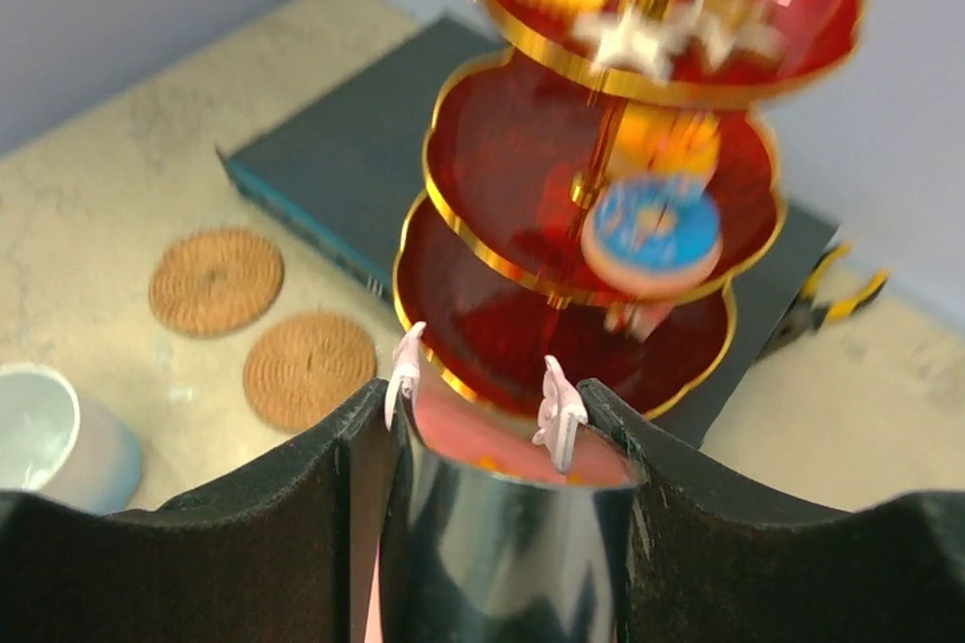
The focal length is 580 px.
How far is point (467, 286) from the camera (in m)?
0.419
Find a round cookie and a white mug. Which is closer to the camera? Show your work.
Round cookie: at (311, 361), depth ≈ 44.3 cm
White mug: at (12, 434), depth ≈ 35.8 cm
Depths: 35.8 < 44.3
Answer: white mug
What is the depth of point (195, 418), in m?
0.423
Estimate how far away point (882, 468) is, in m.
0.426
